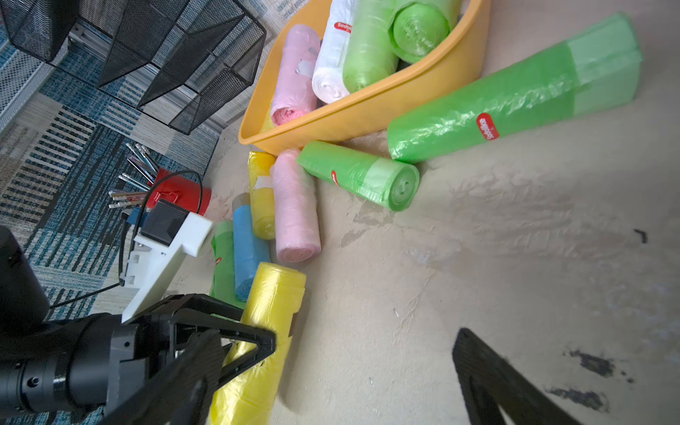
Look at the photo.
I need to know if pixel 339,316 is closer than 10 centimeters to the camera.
nope
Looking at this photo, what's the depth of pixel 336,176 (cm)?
about 25.6 centimeters
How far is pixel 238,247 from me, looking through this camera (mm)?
about 326 millimeters
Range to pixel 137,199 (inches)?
about 19.8 inches
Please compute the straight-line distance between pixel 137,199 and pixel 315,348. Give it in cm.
about 50.1 centimeters
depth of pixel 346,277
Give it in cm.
about 24.6 centimeters
